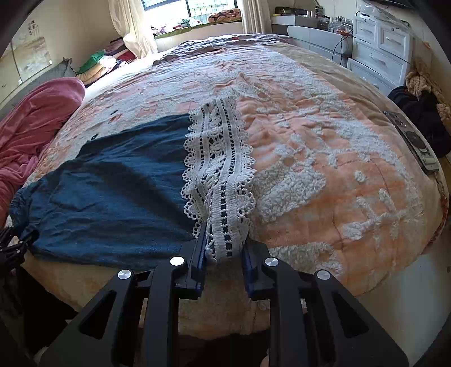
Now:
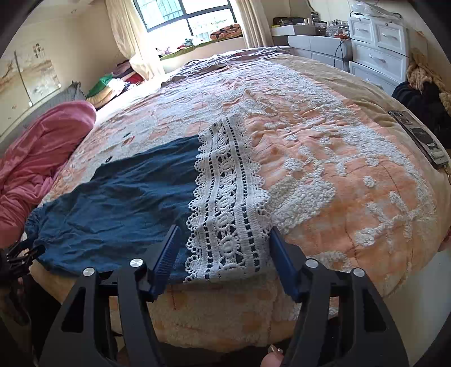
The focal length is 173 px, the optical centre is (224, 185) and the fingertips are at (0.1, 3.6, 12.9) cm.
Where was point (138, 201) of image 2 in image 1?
[124, 178]
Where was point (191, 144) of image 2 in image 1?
[181, 123]
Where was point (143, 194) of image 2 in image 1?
[127, 170]
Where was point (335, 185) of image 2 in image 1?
[325, 176]
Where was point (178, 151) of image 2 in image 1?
[166, 129]
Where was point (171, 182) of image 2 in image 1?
[156, 159]
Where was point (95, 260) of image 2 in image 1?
[81, 242]
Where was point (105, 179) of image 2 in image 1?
[91, 156]
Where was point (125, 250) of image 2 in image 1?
[112, 230]
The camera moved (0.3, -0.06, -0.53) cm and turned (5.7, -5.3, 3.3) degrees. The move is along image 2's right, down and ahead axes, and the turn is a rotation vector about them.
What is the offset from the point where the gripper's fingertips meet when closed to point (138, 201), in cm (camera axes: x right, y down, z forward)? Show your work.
In image 1: (124, 178)
Lens distortion: too large to triangulate
Depth ≈ 18.9 cm
Right of the camera ≈ -10.2 cm
Down from the camera ≈ 1.9 cm
Offset = (right, down, depth) − fingertips = (-10.2, 1.9, 18.9) − (0.1, 3.6, 12.9) = (-10.3, -1.7, 6.0) cm
Would closing now pinch that exact spot? no
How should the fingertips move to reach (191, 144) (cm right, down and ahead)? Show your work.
In image 1: (181, 123)
Lens distortion: small
With the camera's turn undone = (181, 123) rotated by (-5.7, 5.3, -3.3) degrees = (196, 145)
Shift in x = 196 − 191 = 5 px, too small to triangulate
Depth ≈ 22.6 cm
Right of the camera ≈ -4.4 cm
Down from the camera ≈ -5.5 cm
Offset = (right, down, depth) − fingertips = (-4.4, -5.5, 22.6) − (0.1, 3.6, 12.9) = (-4.5, -9.1, 9.7) cm
Would closing now pinch that exact spot? no
